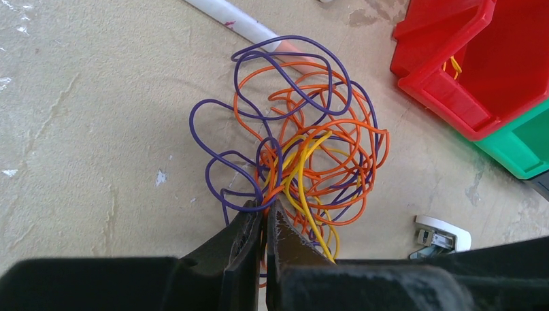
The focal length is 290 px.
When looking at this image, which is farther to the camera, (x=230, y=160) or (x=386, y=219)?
(x=386, y=219)

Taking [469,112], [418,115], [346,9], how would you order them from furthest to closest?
[418,115], [469,112], [346,9]

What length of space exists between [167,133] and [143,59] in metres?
0.041

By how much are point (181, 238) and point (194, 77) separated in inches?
3.73

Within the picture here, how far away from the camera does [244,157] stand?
190 millimetres

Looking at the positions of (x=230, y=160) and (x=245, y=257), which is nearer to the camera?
(x=245, y=257)

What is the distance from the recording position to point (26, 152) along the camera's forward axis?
136 millimetres

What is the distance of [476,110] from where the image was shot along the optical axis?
25.1 cm

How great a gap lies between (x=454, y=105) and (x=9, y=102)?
0.294 metres

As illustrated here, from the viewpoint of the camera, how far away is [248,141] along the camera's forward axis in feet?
0.625

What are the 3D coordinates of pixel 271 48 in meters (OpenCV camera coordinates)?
(-0.002, -0.069, 0.190)

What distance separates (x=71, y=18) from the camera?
0.142m

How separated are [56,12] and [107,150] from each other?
6.8 cm

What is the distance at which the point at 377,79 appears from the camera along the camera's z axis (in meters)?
0.248

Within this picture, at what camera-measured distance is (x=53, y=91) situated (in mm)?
140

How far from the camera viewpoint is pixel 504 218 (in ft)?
1.237

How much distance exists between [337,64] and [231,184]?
123 mm

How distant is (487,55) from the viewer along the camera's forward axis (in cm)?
28.8

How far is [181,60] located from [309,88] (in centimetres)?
8.8

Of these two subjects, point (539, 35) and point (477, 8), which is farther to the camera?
point (539, 35)

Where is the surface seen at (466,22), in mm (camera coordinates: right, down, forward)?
(132, -91, 196)

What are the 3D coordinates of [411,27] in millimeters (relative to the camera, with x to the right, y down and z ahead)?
(112, -104, 235)

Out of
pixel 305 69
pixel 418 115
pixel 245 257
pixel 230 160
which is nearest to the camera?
pixel 245 257
